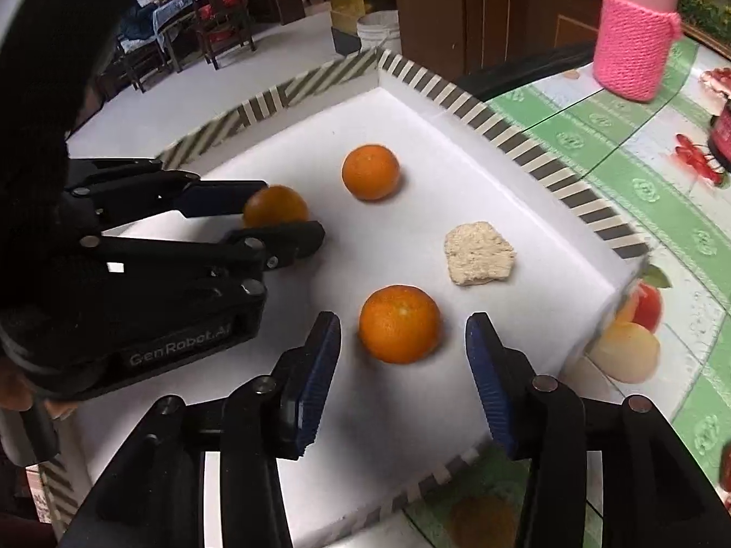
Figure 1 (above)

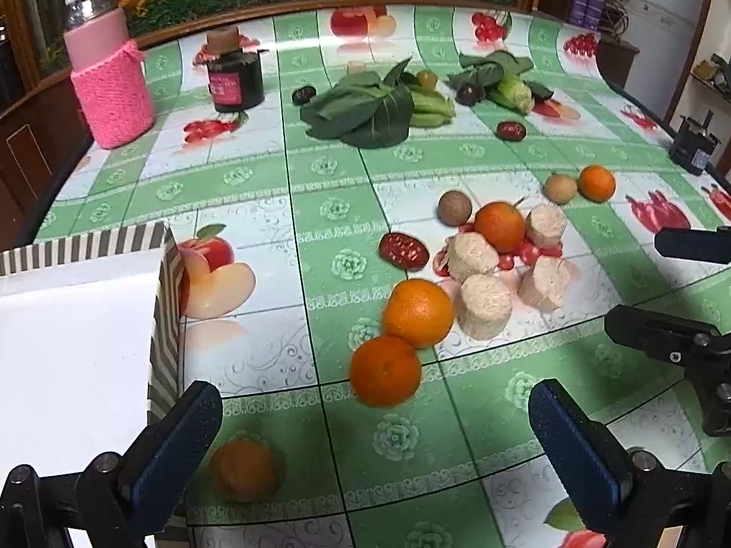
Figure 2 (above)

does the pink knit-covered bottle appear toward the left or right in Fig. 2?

Left

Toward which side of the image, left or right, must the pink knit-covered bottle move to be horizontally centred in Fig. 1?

Left

